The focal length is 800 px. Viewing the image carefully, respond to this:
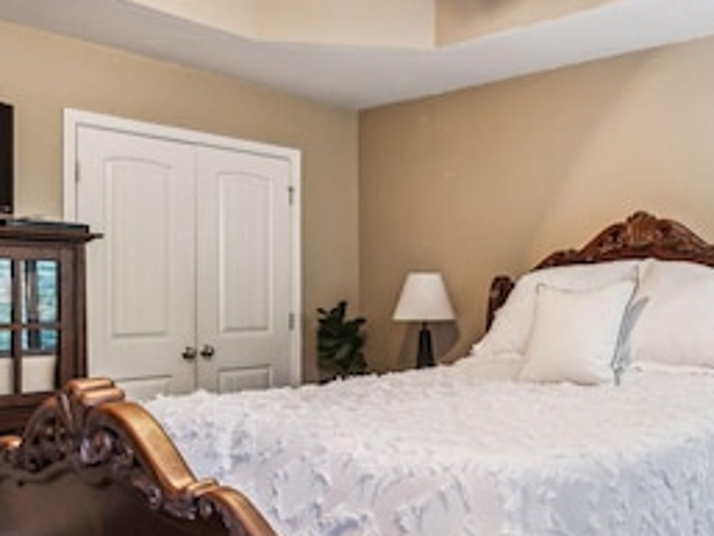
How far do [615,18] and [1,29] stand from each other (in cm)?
261

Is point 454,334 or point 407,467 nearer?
point 407,467

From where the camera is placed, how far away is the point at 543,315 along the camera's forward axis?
3065 millimetres

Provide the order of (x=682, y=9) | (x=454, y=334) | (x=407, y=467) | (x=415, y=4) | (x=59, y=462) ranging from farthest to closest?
1. (x=454, y=334)
2. (x=415, y=4)
3. (x=682, y=9)
4. (x=59, y=462)
5. (x=407, y=467)

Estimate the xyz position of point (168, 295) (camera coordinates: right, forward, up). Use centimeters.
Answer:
(-89, 422, -15)

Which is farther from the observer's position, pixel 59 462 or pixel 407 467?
pixel 59 462

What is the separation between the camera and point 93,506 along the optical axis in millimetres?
1651

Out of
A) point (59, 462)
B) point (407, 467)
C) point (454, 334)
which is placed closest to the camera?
point (407, 467)

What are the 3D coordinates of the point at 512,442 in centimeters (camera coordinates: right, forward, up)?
(34, 165, -38)

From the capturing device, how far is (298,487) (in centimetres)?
155

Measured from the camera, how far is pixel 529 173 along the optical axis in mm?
4157

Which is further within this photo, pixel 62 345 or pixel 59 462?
pixel 62 345

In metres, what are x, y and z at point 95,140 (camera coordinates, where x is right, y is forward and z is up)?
(-1.15, 4.02, 0.58)

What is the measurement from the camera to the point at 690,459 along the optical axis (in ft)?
5.75

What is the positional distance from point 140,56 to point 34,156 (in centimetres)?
73

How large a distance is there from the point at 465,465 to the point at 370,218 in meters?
3.70

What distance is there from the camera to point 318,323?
4878 mm

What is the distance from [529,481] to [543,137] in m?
3.04

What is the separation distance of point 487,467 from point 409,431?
0.43 metres

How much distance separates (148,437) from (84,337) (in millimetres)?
2174

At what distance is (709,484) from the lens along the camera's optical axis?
1.82 m

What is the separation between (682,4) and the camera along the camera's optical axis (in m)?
3.07

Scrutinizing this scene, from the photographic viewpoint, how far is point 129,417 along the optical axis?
4.98 ft
